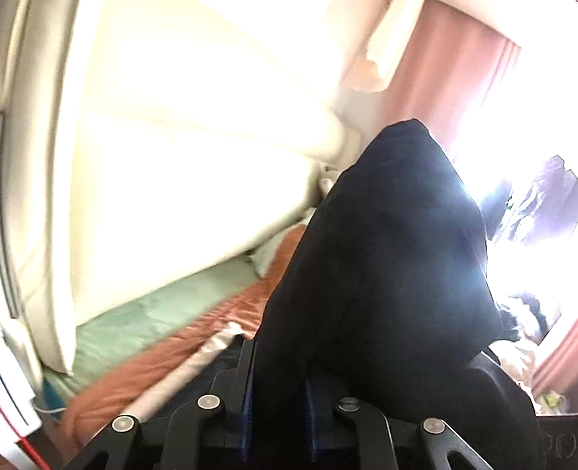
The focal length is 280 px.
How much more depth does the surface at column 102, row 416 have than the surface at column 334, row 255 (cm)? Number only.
18.5
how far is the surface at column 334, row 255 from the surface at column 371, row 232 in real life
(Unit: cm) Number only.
1.6
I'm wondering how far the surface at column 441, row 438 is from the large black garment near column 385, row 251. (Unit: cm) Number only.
6.5
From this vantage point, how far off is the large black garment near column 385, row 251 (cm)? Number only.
9.6
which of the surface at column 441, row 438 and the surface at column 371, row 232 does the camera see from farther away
surface at column 371, row 232
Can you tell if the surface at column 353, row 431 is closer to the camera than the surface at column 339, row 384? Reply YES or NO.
YES.
